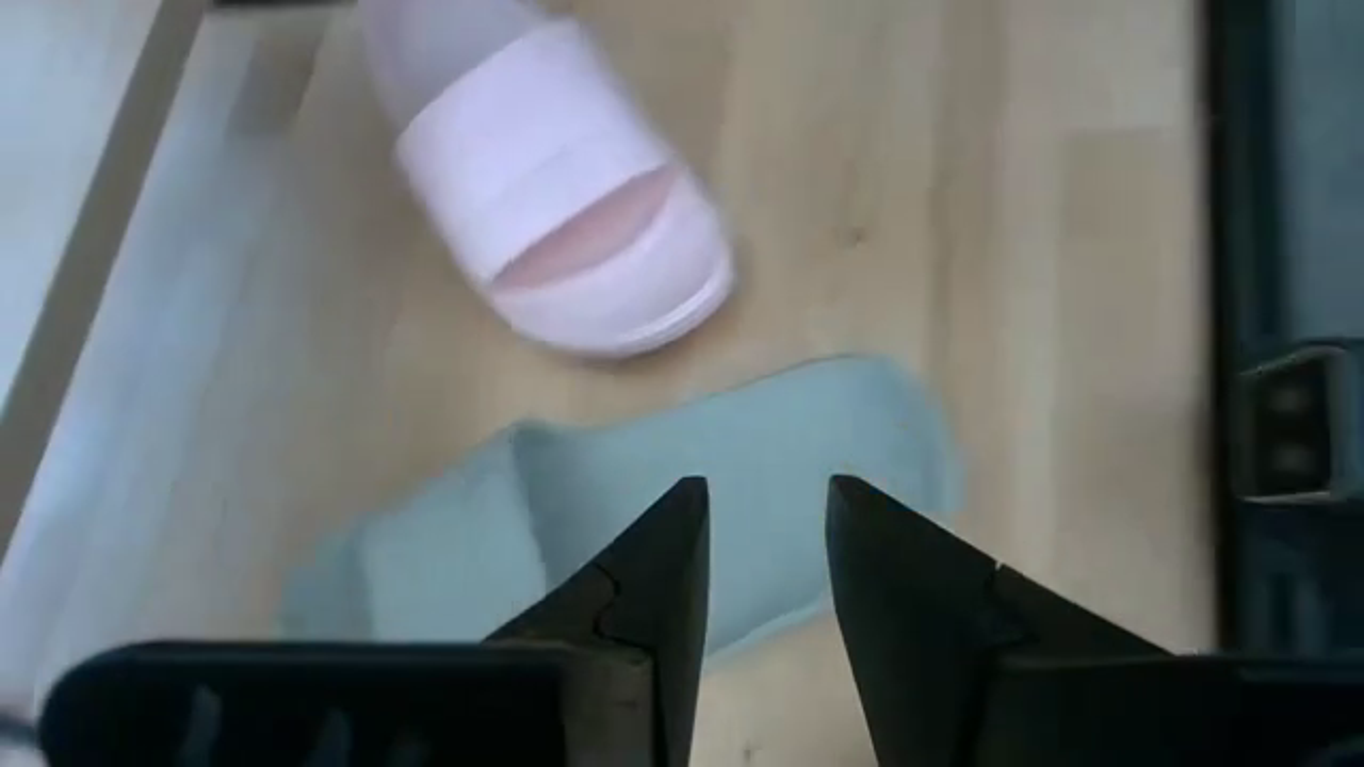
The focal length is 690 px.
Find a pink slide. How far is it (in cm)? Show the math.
Location: (576, 220)
Edges: (439, 231), (625, 92)
Size in the image = √((625 − 439)² + (231 − 92)²) = 232 px
True size ≈ 9.3 cm
Distance = focal length × true size / size in the image = 690 × 9.3 / 232 = 27.7 cm
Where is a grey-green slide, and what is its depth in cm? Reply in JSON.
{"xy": [448, 563], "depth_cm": 22.4}
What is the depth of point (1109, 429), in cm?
24.7
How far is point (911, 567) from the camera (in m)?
0.07
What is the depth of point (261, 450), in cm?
32.1
